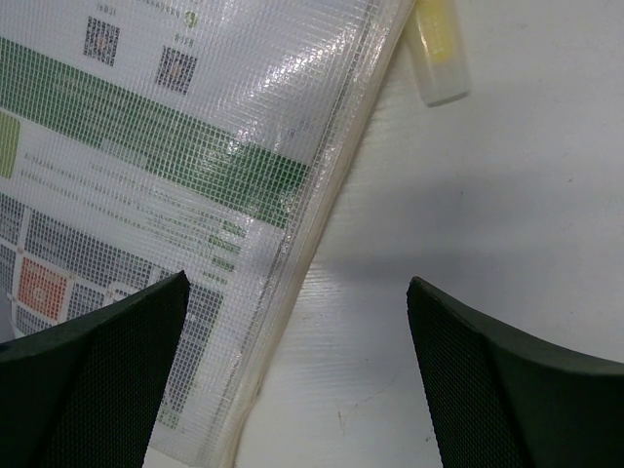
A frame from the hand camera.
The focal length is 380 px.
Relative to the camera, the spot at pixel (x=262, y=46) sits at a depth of 7.4 inches.
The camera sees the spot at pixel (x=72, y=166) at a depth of 8.7 inches.
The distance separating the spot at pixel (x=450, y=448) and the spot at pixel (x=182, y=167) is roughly 7.1 inches.
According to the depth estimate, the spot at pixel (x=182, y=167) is 8.2 inches from the camera.
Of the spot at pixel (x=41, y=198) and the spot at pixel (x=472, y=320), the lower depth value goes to the spot at pixel (x=472, y=320).
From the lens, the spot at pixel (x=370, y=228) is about 8.4 inches away.
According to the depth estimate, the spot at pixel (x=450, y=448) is 4.0 inches from the camera.
